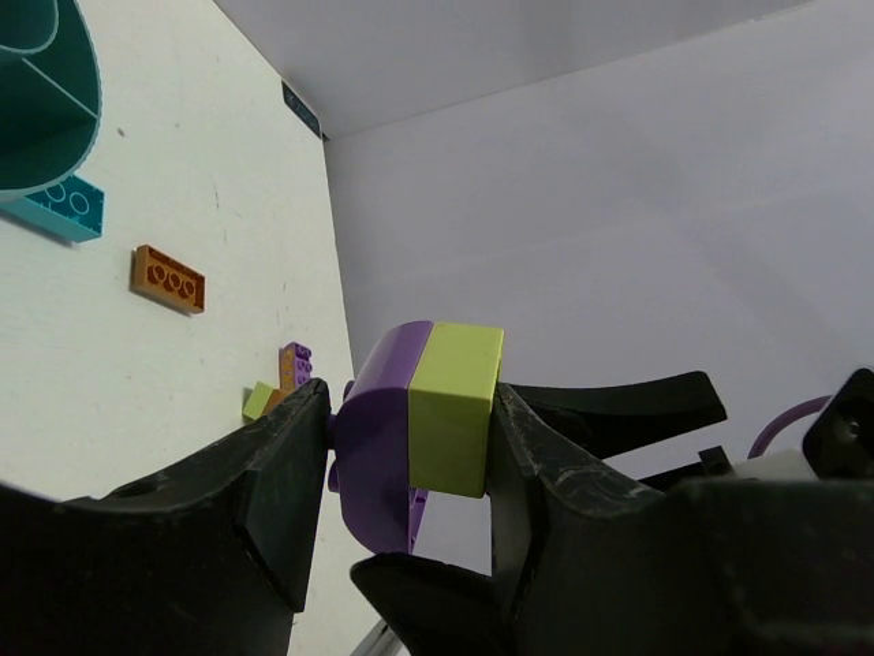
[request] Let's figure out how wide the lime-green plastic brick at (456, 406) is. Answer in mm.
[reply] Around 18 millimeters, I'd say.
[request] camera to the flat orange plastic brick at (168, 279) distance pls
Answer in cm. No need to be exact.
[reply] The depth is 40 centimeters.
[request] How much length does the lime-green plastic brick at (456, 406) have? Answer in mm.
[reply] Approximately 43 millimeters.
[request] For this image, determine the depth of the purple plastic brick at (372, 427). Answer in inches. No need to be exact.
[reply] Roughly 5 inches from the viewpoint.
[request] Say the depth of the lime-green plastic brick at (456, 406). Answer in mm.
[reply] Roughly 119 millimeters.
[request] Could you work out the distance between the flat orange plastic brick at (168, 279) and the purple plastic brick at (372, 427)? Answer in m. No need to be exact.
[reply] That's roughly 0.33 meters.
